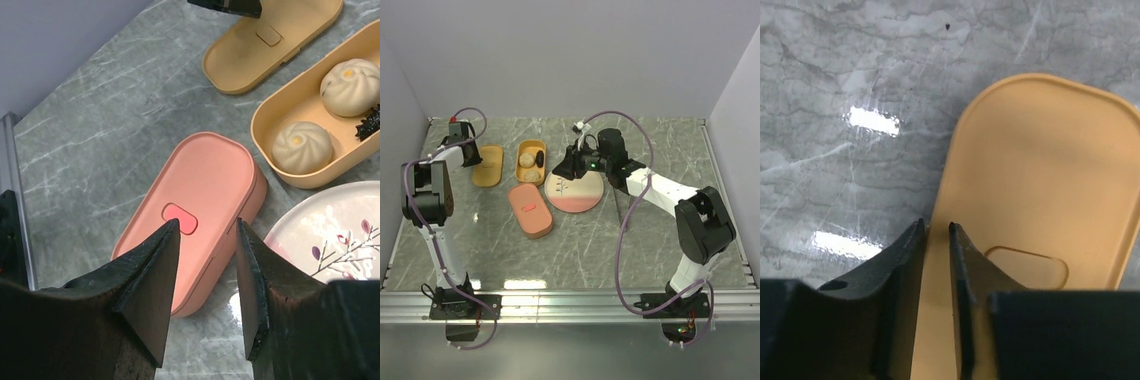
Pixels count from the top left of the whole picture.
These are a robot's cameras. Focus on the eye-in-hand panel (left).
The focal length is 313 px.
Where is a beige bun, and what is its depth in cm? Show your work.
Position in the image: (352, 85)
Endpoints: (343, 61), (361, 114)
Size in pixels = √((361 − 343)² + (114 − 61)²) = 56 px
Actual size ≈ 5.5 cm
Depth = focal length × actual size / size in pixels = 313 × 5.5 / 56 = 30.7 cm
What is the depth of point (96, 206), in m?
0.44
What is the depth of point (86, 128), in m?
0.51
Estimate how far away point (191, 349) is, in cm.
31.2
